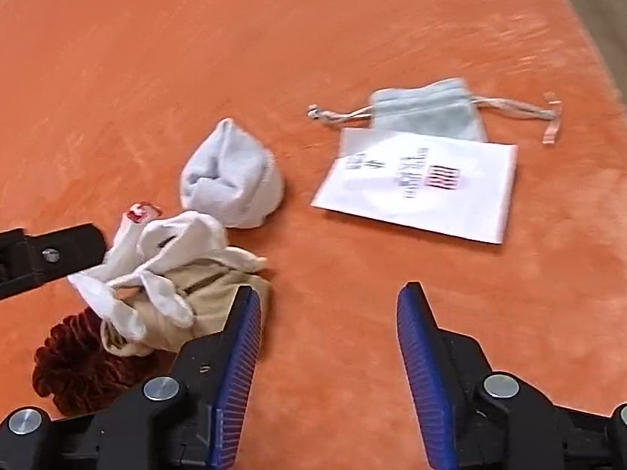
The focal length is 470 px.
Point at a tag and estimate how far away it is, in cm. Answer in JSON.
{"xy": [451, 187], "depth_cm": 26.5}
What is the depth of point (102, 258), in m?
0.180
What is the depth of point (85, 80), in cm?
47.9
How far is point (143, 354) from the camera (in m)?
0.234
